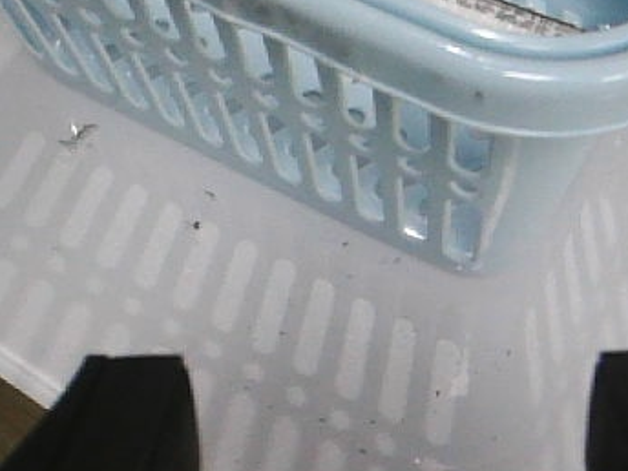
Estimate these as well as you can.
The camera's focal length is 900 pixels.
- which one is more distant the spot at pixel (287, 123) or the spot at pixel (502, 272)
= spot at pixel (502, 272)
- how much further is the spot at pixel (24, 356) than the spot at pixel (612, 77) from the cam
[m]
= 0.181
- Please verify whether the lens is less than 0.18 m from the spot at pixel (322, 367). (yes/no)
= no
- How much is the distance from the spot at pixel (300, 418) to the spot at pixel (612, 77)? [m]
= 0.206
- Please report the distance between the lens and the spot at pixel (300, 418). [m]
= 0.357
- At what distance from the camera does the spot at pixel (229, 305) appear? [m]
= 0.380
